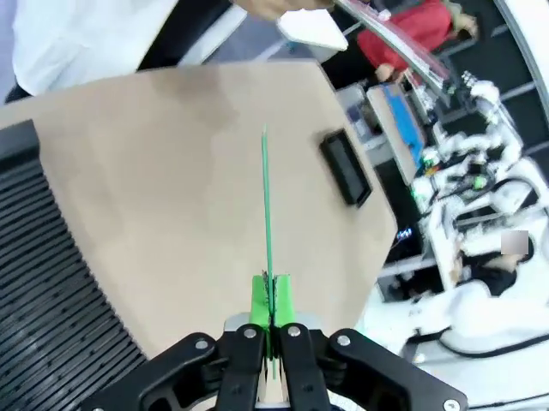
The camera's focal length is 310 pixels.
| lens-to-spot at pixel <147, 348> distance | 0.30m. |
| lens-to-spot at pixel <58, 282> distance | 0.23m. |
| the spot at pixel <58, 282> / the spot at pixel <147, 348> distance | 0.12m. |
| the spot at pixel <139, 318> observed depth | 0.30m. |
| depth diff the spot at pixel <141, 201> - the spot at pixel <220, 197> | -0.10m. |
